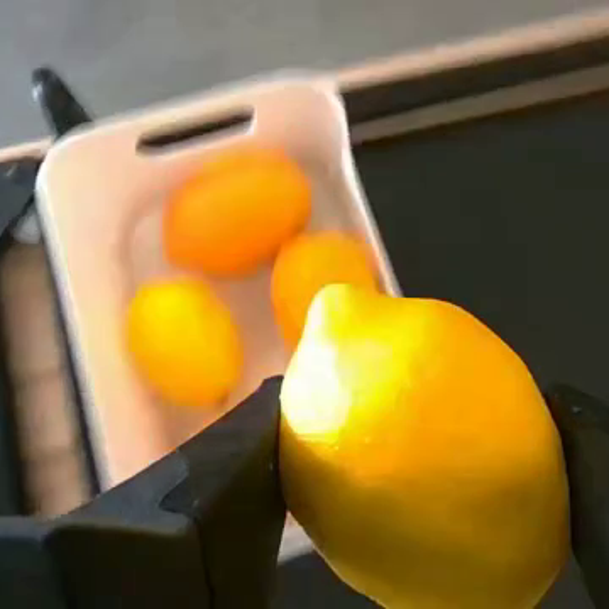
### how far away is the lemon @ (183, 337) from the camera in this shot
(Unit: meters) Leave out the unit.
0.255

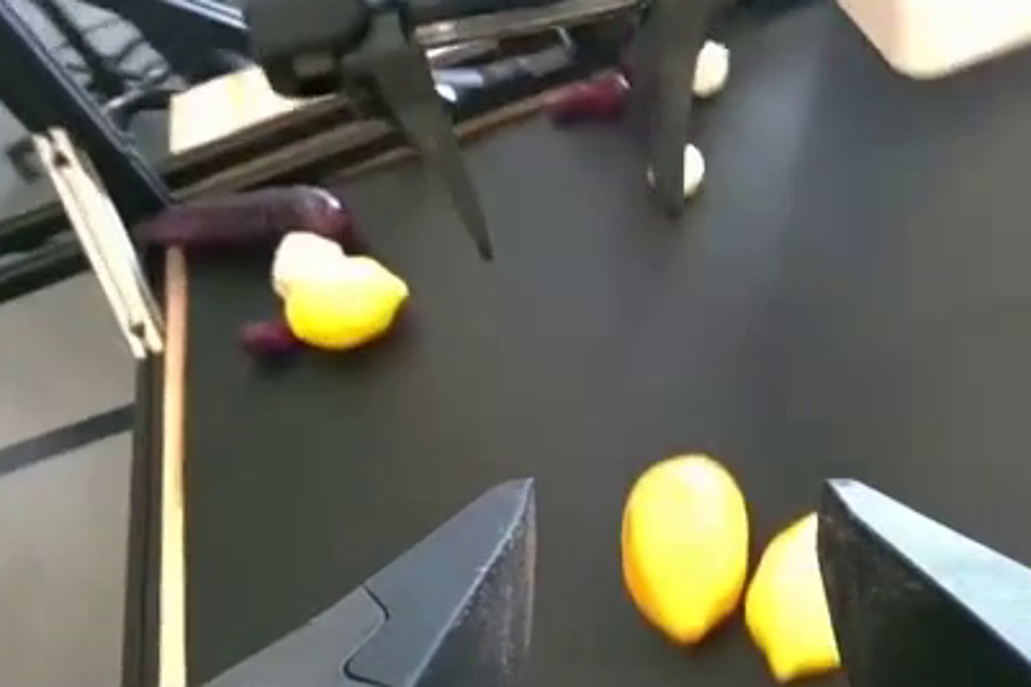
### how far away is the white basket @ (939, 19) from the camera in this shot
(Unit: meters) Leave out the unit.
0.521

